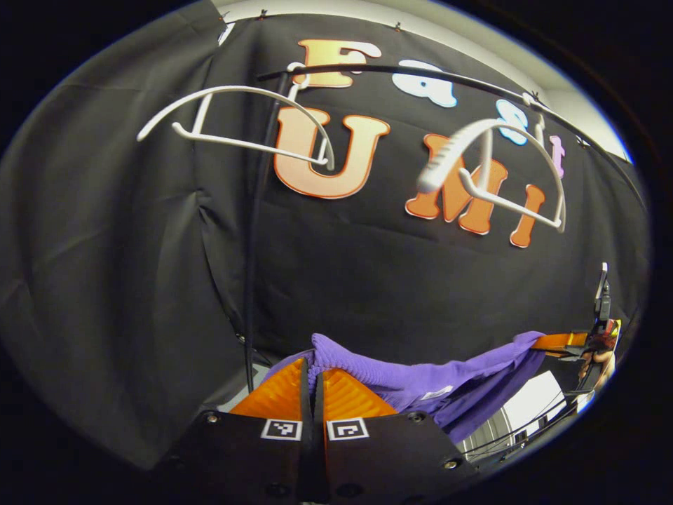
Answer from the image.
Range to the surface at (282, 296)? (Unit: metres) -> 0.823 m
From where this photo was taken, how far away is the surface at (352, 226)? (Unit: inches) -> 25.7 in
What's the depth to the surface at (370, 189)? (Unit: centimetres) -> 59.1 cm
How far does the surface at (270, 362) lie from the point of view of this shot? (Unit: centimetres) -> 102.0 cm
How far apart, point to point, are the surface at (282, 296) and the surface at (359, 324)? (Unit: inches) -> 13.0 in
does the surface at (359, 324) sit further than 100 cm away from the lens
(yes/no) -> No
